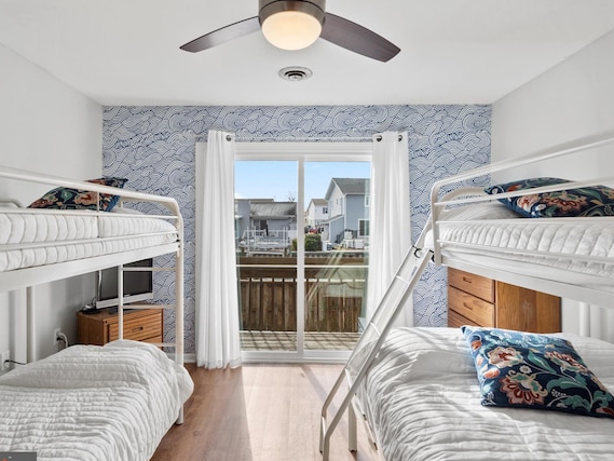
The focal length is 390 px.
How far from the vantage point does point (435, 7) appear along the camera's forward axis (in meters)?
2.06

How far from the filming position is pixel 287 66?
2811 mm

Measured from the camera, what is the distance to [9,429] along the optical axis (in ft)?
5.29

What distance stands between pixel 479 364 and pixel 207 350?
2551 millimetres

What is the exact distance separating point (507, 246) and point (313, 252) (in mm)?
2706

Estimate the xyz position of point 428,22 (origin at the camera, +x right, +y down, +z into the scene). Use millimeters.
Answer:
(689, -1180, 2211)

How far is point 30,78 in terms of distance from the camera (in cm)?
271

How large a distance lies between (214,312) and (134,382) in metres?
1.57

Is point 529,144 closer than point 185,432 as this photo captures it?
No

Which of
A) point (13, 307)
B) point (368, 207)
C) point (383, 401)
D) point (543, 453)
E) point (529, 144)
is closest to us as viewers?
point (543, 453)

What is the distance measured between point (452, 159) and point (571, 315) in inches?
65.3

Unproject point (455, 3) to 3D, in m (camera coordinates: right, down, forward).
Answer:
(0.77, -1.18, 2.03)

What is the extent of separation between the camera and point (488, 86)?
3.25 meters

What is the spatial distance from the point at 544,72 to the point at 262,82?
2133mm

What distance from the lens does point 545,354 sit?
188cm

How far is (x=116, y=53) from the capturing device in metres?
2.55

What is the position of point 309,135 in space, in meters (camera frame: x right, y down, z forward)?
(0.02, -0.92, 3.77)

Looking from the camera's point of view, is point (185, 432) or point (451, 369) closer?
point (451, 369)

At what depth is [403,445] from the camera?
1.52 m

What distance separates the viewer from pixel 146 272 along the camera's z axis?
3.53m

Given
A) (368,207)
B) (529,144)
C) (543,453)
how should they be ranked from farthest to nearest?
(368,207)
(529,144)
(543,453)

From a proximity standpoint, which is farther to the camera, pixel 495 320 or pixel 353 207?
pixel 353 207

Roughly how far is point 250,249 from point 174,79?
1.74 m
